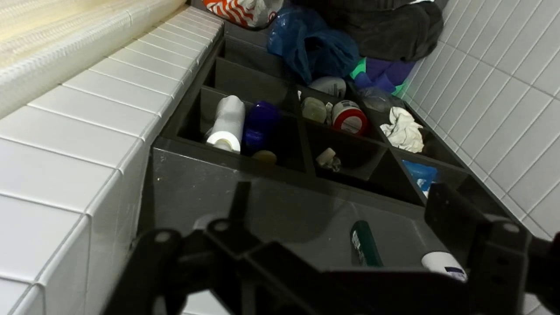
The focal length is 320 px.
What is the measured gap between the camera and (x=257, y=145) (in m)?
0.768

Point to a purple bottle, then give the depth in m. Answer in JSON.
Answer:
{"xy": [261, 124], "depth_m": 0.756}

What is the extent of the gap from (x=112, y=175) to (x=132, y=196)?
108mm

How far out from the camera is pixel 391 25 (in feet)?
3.958

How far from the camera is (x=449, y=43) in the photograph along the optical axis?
116.4cm

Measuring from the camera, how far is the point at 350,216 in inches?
21.80

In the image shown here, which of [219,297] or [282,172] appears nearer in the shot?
[219,297]

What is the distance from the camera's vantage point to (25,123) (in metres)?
0.367

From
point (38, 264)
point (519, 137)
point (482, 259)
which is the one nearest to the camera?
point (482, 259)

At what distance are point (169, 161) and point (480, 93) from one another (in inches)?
36.15

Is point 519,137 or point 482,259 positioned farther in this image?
point 519,137

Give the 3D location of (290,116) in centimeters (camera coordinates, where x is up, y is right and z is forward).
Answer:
(10.0, 2.5, 77.6)

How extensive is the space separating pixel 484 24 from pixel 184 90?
96.1 cm

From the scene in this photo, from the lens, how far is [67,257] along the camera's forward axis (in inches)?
10.58

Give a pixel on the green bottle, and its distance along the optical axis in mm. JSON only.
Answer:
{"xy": [366, 242], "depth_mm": 523}

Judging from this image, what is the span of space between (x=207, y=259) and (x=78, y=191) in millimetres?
269

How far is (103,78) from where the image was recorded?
518 millimetres

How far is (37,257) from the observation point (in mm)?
251

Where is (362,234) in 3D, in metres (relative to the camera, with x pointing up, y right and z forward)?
(-0.128, 0.138, 0.538)
